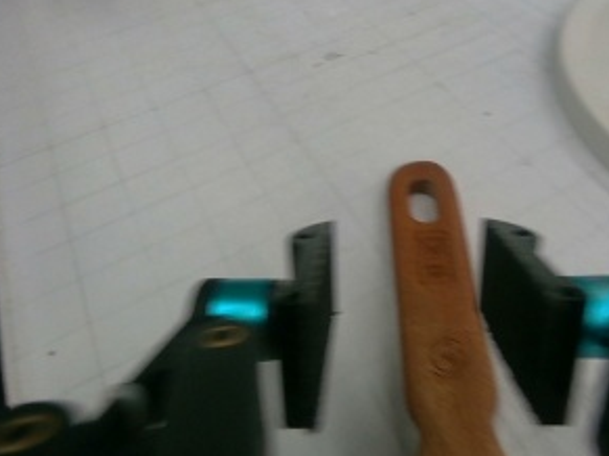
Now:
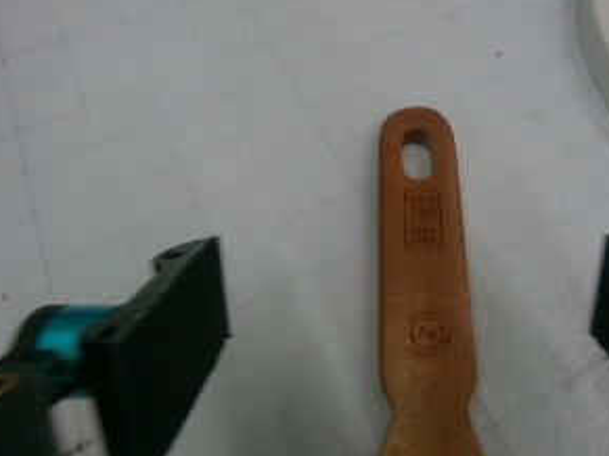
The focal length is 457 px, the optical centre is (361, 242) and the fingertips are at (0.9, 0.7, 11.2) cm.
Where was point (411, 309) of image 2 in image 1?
[430, 337]
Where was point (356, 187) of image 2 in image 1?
[371, 234]
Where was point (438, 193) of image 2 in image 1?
[445, 233]
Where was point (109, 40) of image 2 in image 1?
[143, 125]
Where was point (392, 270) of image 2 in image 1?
[409, 303]
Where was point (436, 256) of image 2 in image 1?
[448, 287]
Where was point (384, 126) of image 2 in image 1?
[391, 179]
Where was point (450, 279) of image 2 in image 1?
[463, 306]
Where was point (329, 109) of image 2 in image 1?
[340, 169]
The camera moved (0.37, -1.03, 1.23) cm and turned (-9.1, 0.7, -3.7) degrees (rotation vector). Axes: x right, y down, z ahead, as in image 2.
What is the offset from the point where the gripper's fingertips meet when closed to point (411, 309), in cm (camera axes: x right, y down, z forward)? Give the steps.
In image 1: (430, 337)
Lens distortion: small
With the camera's turn undone = (430, 337) rotated by (9.1, -0.7, 3.7) degrees = (419, 267)
Disparity in y = 267 − 309 = -42 px
Pixels from centre = 267 − 242 = 25 px
Depth = (focal length × move down − pixels from centre × move ahead) / disparity = (457 × (-1.03) − 25 × 1.23) / (-42) = (-470.71 − 30.75) / (-42) = -501.46 / (-42) = 11.9 cm
Right of the camera = (x − centre x) × depth / focal length = (411 − 361) × 11.9 / 457 = 1.3 cm
Down from the camera = (y − centre y) × depth / focal length = (309 − 242) × 11.9 / 457 = 1.7 cm
From the fingertips = (right, down, depth) − fingertips = (1.3, 1.7, 11.9) − (0.9, 0.7, 11.2) = (0.4, 1.0, 0.7) cm
Would closing now pinch that exact spot? maybe
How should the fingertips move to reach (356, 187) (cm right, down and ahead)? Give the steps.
In image 1: (371, 234)
Lens distortion: small
With the camera's turn undone = (371, 234) rotated by (9.1, -0.7, 3.7) degrees = (368, 161)
Disparity in y = 161 − 187 = -26 px
Pixels from centre = 161 − 242 = -81 px
Depth = (focal length × move down − pixels from centre × move ahead) / disparity = (457 × (-1.03) − (-81) × 1.23) / (-26) = (-470.71 − (-99.63)) / (-26) = -371.08 / (-26) = 14.3 cm
Right of the camera = (x − centre x) × depth / focal length = (356 − 361) × 14.3 / 457 = -0.2 cm
Down from the camera = (y − centre y) × depth / focal length = (187 − 242) × 14.3 / 457 = -1.7 cm
From the fingertips = (right, down, depth) − fingertips = (-0.2, -1.7, 14.3) − (0.9, 0.7, 11.2) = (-1.1, -2.4, 3.1) cm
Would closing now pinch that exact spot? no
